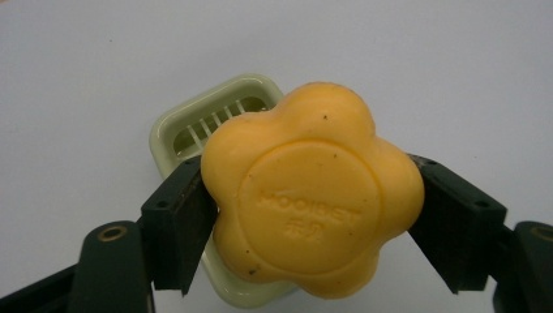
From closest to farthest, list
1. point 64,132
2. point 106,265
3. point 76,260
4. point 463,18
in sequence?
point 106,265 < point 76,260 < point 64,132 < point 463,18

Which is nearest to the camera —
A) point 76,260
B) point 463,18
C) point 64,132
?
point 76,260

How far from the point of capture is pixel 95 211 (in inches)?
7.29

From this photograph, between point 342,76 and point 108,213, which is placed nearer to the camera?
point 108,213

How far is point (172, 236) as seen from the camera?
6.6 cm

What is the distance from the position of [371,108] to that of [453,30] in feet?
0.33

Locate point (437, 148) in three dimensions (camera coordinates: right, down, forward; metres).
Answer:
(0.110, -0.006, 0.192)

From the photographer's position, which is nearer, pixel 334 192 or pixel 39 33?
pixel 334 192

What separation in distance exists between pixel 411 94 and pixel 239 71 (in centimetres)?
13.0

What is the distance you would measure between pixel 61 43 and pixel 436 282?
12.87 inches

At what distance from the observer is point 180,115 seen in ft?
0.57

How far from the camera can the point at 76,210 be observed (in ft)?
0.61

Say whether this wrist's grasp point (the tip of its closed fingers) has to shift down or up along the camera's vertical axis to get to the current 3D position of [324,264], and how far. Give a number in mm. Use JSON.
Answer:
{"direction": "down", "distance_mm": 20}

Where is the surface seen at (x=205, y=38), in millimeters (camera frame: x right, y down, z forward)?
(-58, -96, 230)

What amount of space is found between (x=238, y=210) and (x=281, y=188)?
1.3 cm

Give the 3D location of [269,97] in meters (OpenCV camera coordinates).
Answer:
(-0.005, -0.037, 0.176)

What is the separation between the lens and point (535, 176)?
0.18 m

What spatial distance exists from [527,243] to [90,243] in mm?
94

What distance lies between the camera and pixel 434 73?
21.2 centimetres

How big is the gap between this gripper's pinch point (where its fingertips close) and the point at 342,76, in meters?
0.13

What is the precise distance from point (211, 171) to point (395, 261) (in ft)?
0.47

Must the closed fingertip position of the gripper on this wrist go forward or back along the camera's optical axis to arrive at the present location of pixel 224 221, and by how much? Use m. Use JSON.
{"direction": "back", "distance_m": 0.039}

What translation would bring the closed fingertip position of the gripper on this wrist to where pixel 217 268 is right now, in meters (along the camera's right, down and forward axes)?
(-0.040, 0.049, 0.029)

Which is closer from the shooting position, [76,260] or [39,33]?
[76,260]

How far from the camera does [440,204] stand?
2.99 inches

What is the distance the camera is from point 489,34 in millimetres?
222

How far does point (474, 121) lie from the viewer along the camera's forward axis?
0.20m
